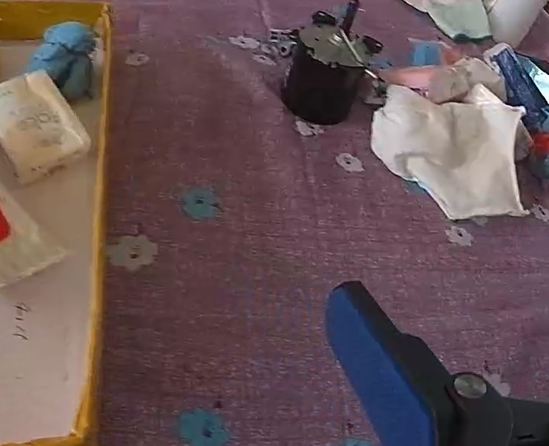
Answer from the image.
Which is nearer in depth, pixel (473, 226) or pixel (74, 128)?
1: pixel (473, 226) 2: pixel (74, 128)
=> 2
Estimate the camera's range to pixel (411, 410).
1: 80 mm 2: 155 mm 3: 299 mm
=> 1
I want to know how far pixel (146, 401) is from the camera.
1: 99 mm 2: 50 mm 3: 197 mm
=> 3
what depth is pixel (228, 274) at
1: 399 mm 2: 155 mm 3: 248 mm
=> 3
Pixel (308, 104) is how far from the camera?
1: 339 mm 2: 539 mm
=> 1
